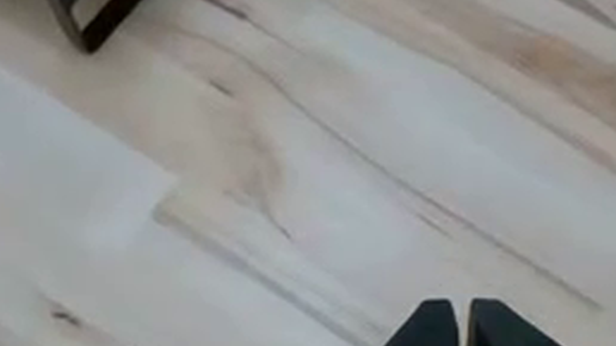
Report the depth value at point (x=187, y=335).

0.320 m.

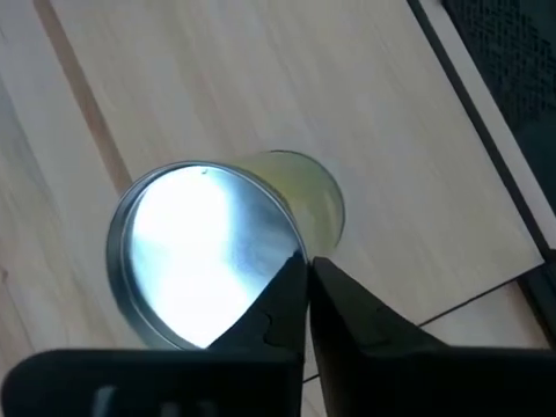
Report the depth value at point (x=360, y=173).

0.219 m.

